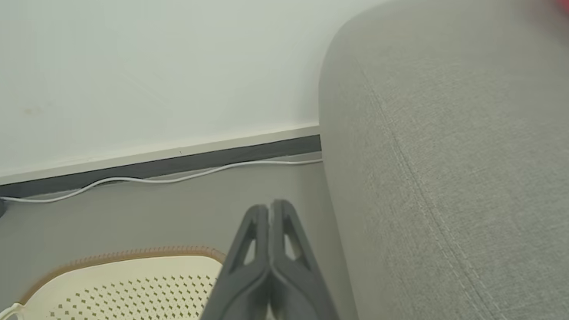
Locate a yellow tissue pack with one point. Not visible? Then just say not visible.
not visible

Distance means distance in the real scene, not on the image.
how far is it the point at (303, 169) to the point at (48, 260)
56.9 centimeters

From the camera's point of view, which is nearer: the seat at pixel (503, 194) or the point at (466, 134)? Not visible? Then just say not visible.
The seat at pixel (503, 194)

